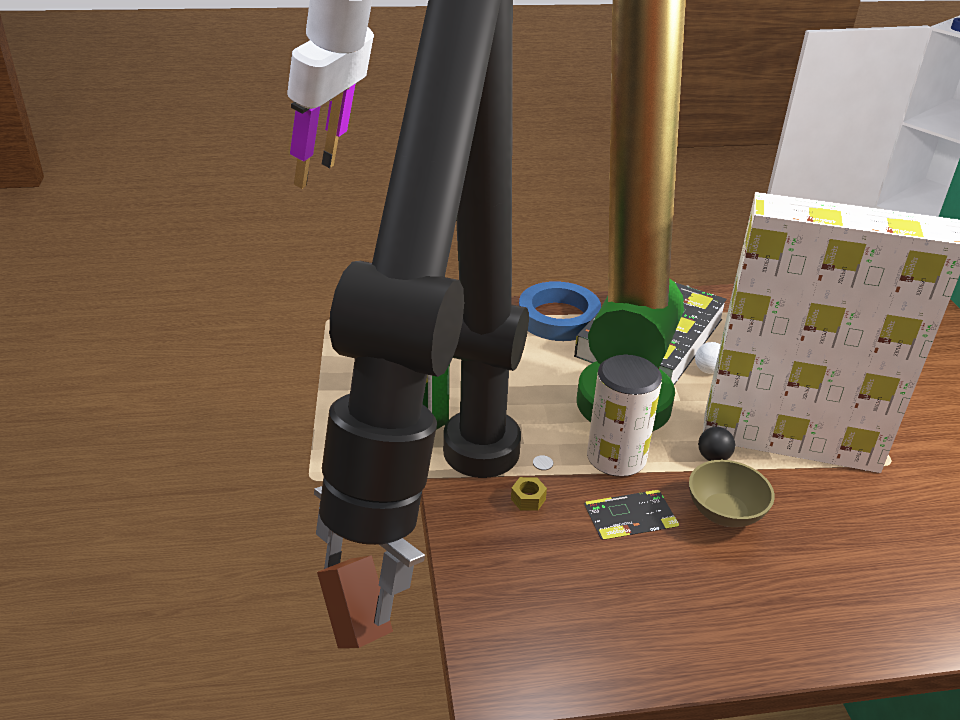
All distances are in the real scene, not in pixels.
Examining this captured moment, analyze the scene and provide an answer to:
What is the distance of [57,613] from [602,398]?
1358 mm

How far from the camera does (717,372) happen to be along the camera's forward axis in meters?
1.001

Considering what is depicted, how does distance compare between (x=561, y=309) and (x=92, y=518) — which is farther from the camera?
(x=92, y=518)

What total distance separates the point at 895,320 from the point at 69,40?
15.264 ft

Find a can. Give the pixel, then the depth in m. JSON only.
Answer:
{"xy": [623, 414], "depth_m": 0.945}

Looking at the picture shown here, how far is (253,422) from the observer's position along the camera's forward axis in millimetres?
2280

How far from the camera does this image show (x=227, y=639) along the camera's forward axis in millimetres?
1767

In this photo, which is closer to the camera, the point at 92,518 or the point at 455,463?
the point at 455,463

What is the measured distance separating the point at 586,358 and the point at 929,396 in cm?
42.3

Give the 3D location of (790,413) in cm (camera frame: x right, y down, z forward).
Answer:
(33.8, 5.8, 100.3)

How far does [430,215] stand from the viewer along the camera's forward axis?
0.597 metres

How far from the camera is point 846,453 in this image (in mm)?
1014

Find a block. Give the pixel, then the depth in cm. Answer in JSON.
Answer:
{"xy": [353, 601], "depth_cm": 67.7}

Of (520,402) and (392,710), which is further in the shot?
(392,710)

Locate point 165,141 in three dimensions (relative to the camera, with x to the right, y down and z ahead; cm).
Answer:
(-123.7, -85.9, 361.9)

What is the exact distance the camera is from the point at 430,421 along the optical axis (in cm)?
63.5

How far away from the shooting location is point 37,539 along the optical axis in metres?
1.953

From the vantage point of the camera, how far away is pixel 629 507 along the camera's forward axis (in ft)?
3.164

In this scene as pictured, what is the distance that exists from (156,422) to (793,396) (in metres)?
1.714
